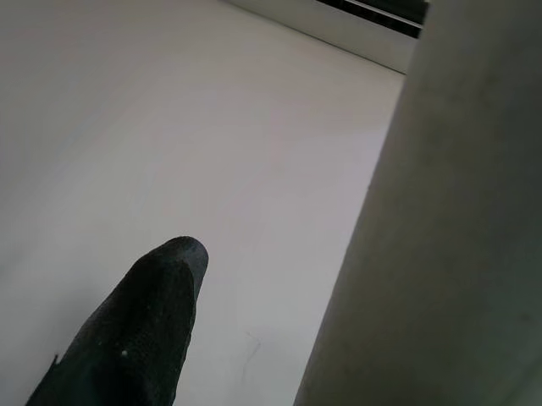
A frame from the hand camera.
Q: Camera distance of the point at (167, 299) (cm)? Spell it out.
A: seven centimetres
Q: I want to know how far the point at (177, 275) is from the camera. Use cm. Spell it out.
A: eight centimetres
